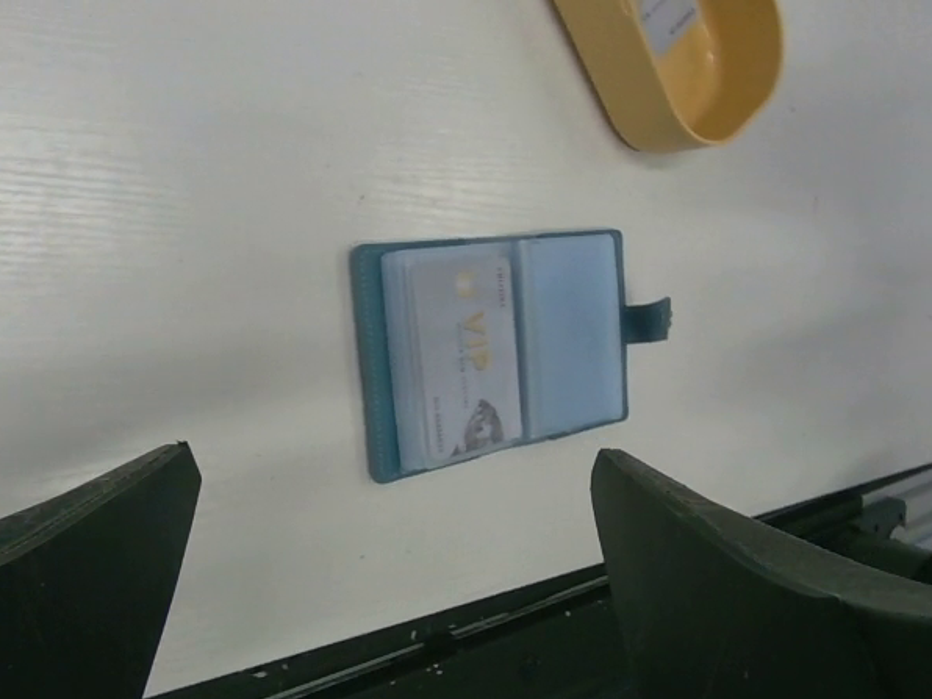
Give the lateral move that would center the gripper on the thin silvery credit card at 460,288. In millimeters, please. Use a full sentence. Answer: Measured left/right from the fingertips, the thin silvery credit card at 460,288 sits 22mm right.
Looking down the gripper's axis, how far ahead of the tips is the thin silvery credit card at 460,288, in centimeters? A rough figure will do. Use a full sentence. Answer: To be level with the thin silvery credit card at 460,288, the gripper must still advance 14cm.
